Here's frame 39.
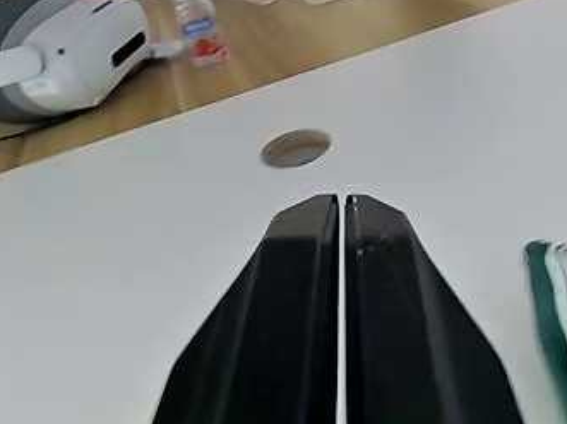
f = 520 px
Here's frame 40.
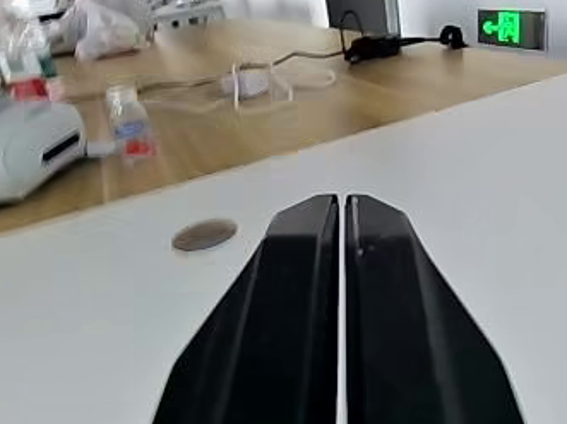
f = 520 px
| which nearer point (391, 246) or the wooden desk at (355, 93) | point (391, 246) |
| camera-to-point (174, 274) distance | 36.3 centimetres |
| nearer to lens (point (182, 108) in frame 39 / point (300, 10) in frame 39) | point (182, 108) in frame 39 |
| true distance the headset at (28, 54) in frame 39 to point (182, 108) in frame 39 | 12.7 centimetres |
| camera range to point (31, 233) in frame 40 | 46.8 centimetres |
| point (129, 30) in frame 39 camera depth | 52.0 centimetres |
